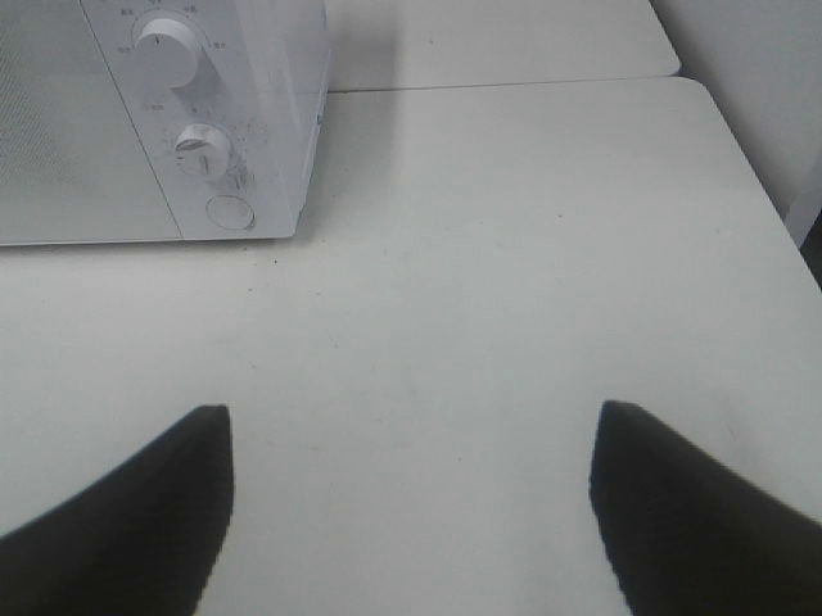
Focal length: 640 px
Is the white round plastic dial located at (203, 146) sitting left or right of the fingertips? left
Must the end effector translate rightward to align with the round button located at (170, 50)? nope
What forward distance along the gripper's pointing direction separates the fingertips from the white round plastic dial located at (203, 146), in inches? 13.6 inches
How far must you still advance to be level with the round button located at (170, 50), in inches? 12.4 inches
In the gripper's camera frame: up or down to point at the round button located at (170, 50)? up
